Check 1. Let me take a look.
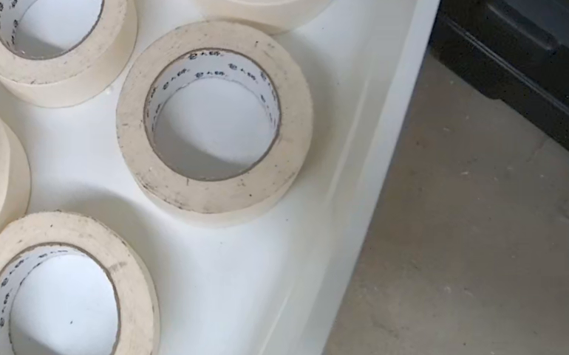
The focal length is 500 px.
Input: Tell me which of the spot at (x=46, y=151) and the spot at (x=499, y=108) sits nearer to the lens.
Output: The spot at (x=46, y=151) is in front.
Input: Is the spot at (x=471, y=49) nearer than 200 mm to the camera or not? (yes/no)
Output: No.
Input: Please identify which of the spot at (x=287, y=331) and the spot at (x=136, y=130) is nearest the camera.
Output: The nearer one is the spot at (x=287, y=331).
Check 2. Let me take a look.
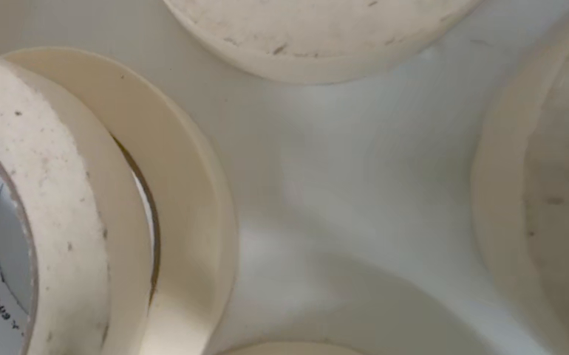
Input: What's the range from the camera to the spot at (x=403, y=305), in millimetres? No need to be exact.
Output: It's roughly 176 mm from the lens.
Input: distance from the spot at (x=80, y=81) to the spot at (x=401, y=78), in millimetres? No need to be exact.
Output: Best guess: 100 mm.
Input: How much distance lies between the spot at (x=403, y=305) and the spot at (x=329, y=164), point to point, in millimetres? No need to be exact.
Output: 45 mm or so.
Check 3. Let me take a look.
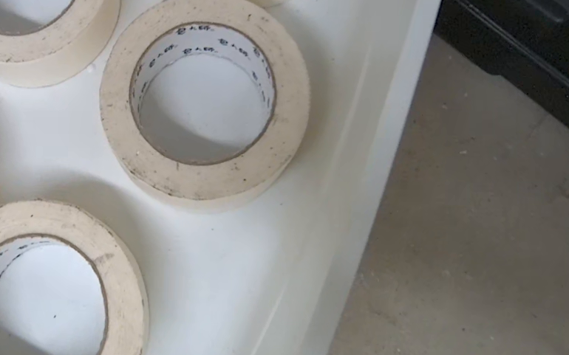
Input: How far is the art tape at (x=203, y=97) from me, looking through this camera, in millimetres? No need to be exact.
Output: Maybe 314 mm.
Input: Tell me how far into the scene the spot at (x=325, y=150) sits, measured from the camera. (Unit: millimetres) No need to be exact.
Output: 301 mm from the camera.
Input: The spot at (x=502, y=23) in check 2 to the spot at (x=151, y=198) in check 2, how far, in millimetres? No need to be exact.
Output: Straight line: 115 mm.
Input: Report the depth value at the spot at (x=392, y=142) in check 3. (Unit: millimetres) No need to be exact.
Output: Around 231 mm.
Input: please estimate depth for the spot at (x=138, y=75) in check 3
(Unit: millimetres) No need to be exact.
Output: Approximately 278 mm.
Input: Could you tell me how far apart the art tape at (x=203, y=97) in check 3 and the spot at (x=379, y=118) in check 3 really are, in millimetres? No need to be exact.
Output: I'd say 121 mm.
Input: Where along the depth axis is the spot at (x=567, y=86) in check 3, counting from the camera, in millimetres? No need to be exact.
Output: It's roughly 309 mm from the lens.
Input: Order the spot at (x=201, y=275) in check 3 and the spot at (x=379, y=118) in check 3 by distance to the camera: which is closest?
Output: The spot at (x=379, y=118) in check 3 is closer.
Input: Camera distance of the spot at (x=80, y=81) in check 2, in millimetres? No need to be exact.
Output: 139 mm.
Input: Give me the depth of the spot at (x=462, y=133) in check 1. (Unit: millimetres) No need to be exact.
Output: That's 359 mm.
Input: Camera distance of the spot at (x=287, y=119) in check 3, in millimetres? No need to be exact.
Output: 281 mm, roughly.
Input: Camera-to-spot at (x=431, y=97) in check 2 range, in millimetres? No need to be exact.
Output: About 176 mm from the camera.
